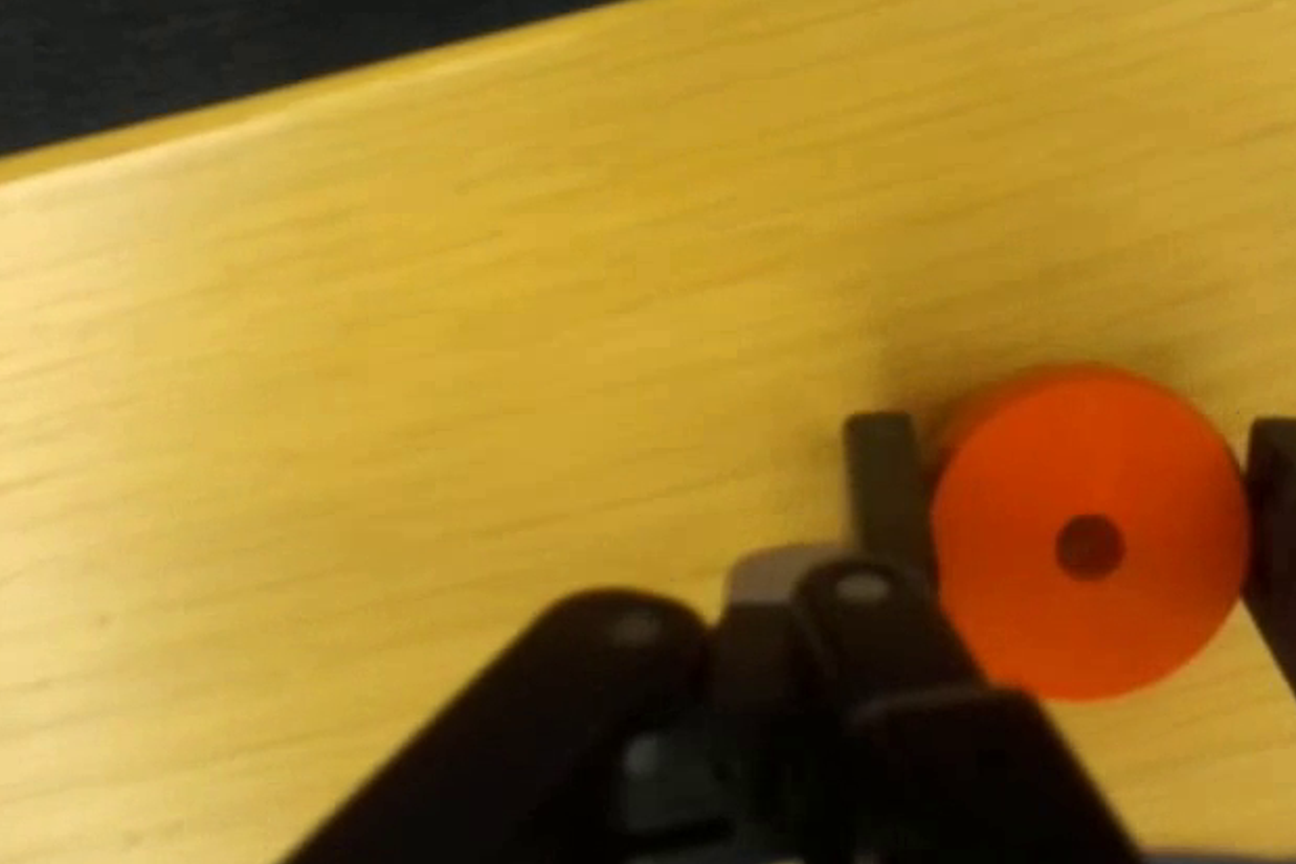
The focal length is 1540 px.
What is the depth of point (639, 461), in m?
0.180
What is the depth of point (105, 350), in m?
0.176
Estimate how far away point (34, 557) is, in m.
0.179
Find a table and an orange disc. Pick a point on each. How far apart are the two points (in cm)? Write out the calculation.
Table: pixel (302, 421), depth ≈ 17.8 cm
Orange disc: pixel (1091, 498), depth ≈ 16.2 cm
Difference in the image plane ≈ 8.9 cm
Depth difference = 17.8 − 16.2 = 1.6 cm
Distance = √(difference in the image plane² + depth difference²) = √(8.9² + 1.6²) = 9.0 cm
